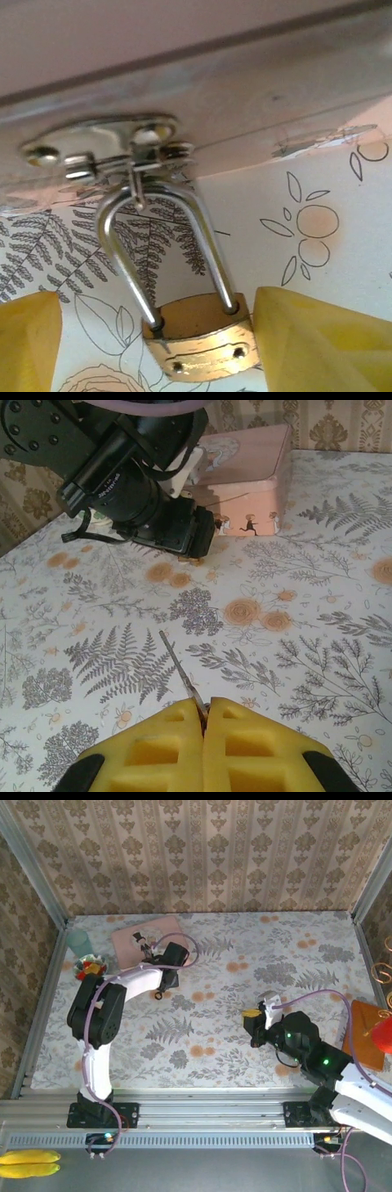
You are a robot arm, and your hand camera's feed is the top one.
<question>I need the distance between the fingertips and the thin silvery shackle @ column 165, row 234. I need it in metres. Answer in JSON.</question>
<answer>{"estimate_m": 0.031}</answer>
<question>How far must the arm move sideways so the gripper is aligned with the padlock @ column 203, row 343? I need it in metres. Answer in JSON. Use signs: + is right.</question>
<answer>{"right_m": 0.012}</answer>
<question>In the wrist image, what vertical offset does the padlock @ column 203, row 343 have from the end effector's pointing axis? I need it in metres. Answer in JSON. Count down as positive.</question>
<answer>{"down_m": 0.007}</answer>
